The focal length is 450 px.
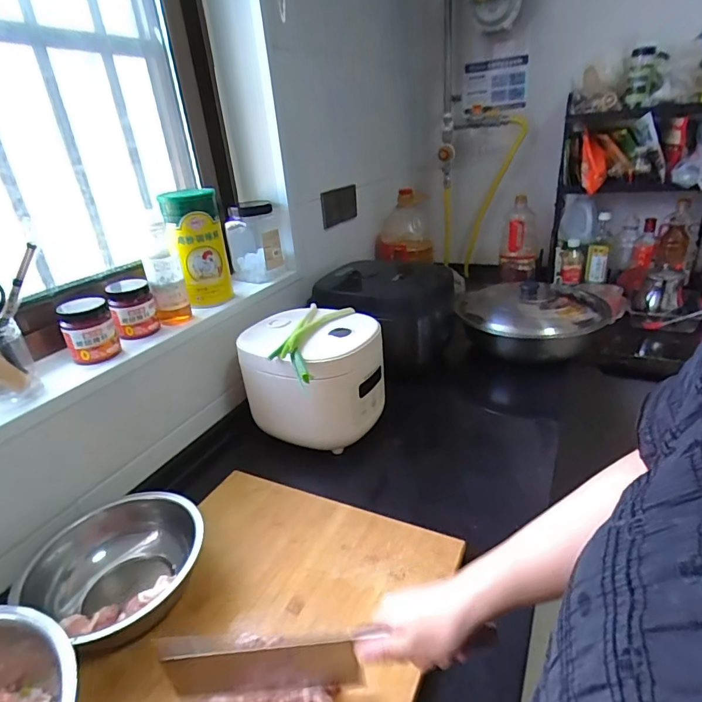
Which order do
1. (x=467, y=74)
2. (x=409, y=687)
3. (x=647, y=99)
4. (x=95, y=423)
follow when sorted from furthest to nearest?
(x=467, y=74), (x=647, y=99), (x=95, y=423), (x=409, y=687)

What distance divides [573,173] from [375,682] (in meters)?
1.32

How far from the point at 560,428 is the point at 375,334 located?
46.4 centimetres

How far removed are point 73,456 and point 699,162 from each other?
1.51 metres

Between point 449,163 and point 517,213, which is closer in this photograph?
point 517,213

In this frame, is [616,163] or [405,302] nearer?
[405,302]

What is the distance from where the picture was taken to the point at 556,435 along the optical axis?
900mm

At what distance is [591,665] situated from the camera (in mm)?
187

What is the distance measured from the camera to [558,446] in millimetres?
850

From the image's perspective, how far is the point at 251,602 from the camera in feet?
1.75

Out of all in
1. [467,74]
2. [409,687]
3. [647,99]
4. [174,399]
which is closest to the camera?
[409,687]

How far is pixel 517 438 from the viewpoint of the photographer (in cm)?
91.1

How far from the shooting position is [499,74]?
1419mm

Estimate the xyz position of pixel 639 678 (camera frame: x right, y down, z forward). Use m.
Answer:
(0.104, 0.118, 0.163)

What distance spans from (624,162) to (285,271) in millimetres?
983

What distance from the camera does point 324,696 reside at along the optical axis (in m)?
0.42

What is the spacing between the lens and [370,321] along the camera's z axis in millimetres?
791

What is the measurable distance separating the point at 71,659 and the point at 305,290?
784mm

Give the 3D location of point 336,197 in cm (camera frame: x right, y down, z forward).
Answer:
(-3.7, -37.7, 110.7)

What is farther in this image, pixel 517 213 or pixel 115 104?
pixel 517 213

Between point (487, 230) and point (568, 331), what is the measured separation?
73.2cm

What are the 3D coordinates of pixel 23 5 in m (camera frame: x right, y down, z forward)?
(-0.524, -0.553, 0.722)

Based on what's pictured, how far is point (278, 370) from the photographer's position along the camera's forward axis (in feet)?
2.32
